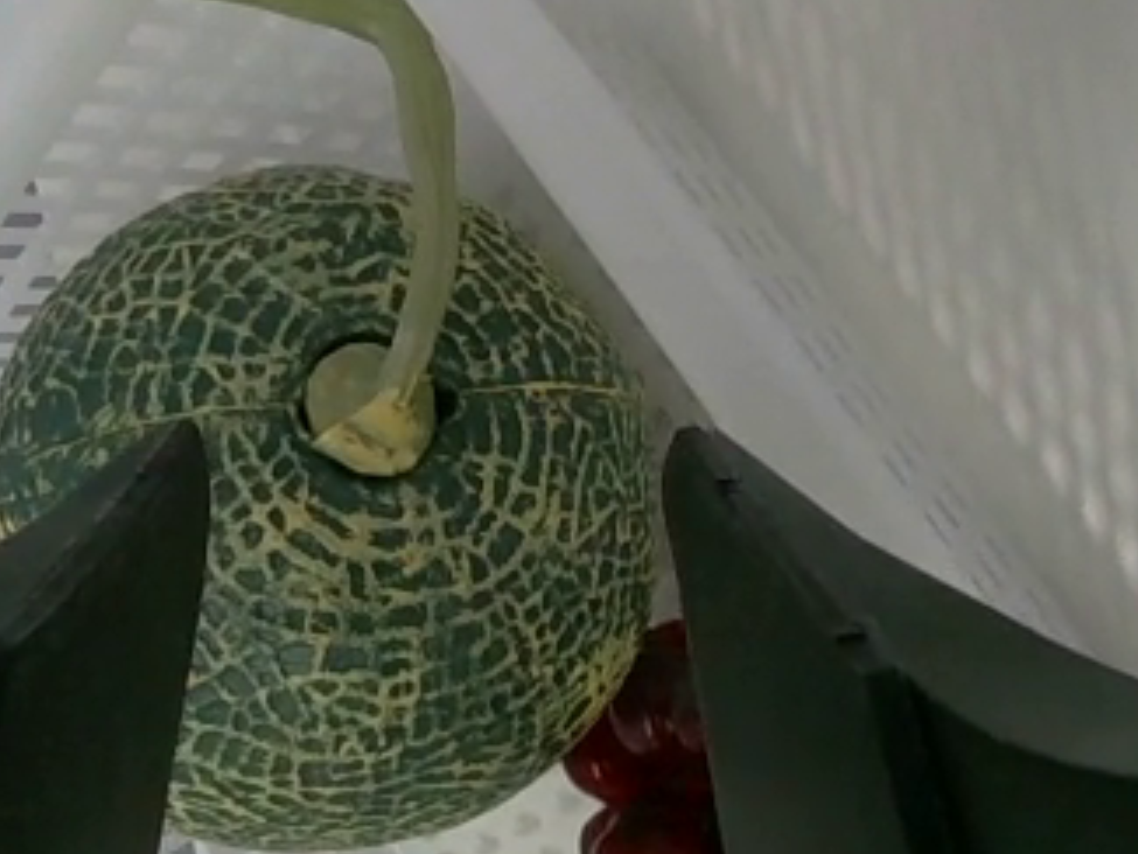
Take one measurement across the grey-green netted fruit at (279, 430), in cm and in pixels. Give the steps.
True size ≈ 10.9 cm
Opposite edges: (130, 225), (531, 777)
Size in the image = √((531 - 130)² + (777 - 225)²) = 682 px
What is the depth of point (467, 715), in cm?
20.1
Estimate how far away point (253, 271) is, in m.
0.205
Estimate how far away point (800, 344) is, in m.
0.172
